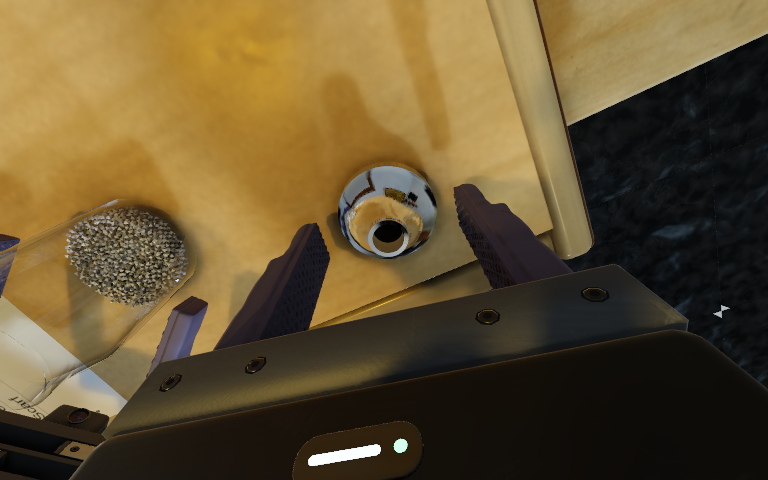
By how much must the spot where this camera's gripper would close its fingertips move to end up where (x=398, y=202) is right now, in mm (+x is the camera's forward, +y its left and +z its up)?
(-9, -5, 11)

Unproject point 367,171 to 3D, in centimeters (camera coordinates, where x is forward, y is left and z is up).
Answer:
(18.5, 0.9, 3.8)

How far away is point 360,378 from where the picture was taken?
61 mm

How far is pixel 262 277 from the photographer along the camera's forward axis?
13.7cm

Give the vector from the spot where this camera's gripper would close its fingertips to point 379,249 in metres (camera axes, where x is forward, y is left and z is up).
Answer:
(-0.014, 0.005, -0.014)

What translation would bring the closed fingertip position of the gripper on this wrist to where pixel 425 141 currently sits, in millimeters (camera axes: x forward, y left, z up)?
(4, -21, 47)

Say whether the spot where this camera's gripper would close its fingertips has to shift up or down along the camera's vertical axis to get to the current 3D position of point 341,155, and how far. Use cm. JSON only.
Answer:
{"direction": "up", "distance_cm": 4.0}

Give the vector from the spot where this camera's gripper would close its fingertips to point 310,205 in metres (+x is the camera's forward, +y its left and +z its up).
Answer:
(0.021, 0.048, 0.013)

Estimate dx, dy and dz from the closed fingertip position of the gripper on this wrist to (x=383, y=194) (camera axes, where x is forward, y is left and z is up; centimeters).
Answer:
(-0.7, 0.3, 1.6)

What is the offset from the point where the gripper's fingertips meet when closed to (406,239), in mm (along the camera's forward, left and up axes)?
(-18, -9, -8)

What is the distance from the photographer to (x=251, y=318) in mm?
110

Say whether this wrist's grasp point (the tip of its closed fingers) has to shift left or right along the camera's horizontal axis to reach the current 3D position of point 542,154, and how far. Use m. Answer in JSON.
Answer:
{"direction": "right", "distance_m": 0.089}

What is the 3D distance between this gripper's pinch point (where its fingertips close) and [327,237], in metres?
0.050

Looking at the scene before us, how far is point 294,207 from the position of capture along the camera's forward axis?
0.679 feet

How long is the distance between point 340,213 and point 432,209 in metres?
0.054

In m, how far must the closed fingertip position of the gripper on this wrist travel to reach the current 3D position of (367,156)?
0.042

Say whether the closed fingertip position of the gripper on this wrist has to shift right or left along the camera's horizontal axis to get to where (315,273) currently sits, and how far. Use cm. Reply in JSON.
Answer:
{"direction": "left", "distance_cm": 3.6}

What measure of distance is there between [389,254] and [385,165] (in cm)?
5.1

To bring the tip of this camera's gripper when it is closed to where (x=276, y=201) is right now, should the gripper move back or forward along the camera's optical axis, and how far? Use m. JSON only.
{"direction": "forward", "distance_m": 0.020}

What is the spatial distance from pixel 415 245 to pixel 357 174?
0.181ft
